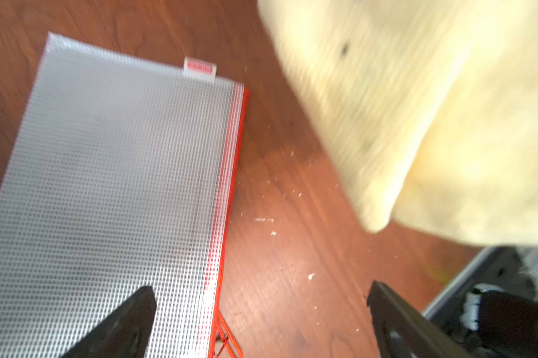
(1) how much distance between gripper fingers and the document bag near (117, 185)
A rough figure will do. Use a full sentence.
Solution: Measured at the fingertips, my distance to the document bag is 16 cm.
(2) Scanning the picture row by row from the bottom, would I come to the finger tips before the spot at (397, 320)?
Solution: No.
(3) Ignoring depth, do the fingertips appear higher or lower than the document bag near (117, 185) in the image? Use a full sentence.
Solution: In the image, the fingertips appear lower than the document bag near (117, 185).
